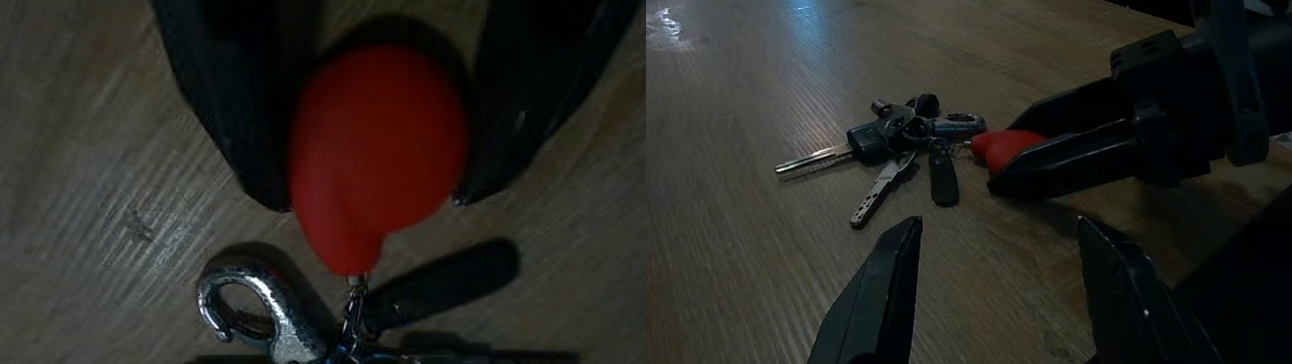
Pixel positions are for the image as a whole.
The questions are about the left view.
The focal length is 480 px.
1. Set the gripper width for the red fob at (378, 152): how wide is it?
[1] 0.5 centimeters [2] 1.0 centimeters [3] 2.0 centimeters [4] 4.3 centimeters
4
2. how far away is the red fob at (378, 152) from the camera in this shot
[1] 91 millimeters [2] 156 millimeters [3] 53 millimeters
1
